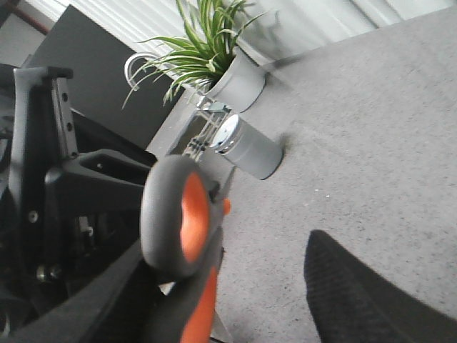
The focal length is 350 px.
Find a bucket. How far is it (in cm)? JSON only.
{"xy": [237, 141], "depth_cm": 68.8}
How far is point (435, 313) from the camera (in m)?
0.068
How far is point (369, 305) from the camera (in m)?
0.071
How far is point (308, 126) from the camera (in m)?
0.733
